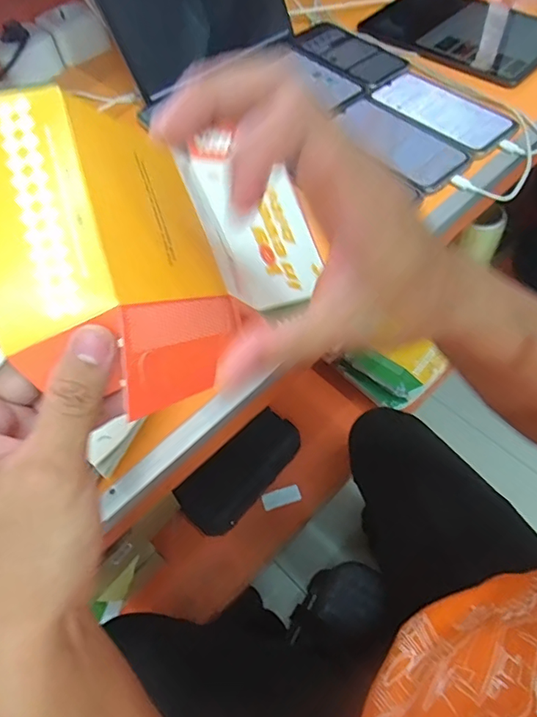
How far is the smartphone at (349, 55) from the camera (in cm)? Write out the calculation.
Opposite edges: (305, 32), (391, 78)
True size across the line of sight: about 13.5 cm
Size in the image = sqrt((391 - 305)^2 + (78 - 32)^2) = 98 px
Focal length: about 500 px
Distance from the camera = focal length * true size / size in the image = 500 * 13.5 / 98 = 68.9 cm
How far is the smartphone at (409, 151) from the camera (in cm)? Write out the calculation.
Opposite edges: (340, 113), (449, 175)
True size across the line of sight: about 14.4 cm
Size in the image = sqrt((449 - 340)^2 + (175 - 113)^2) = 125 px
Distance from the camera = focal length * true size / size in the image = 500 * 14.4 / 125 = 57.6 cm
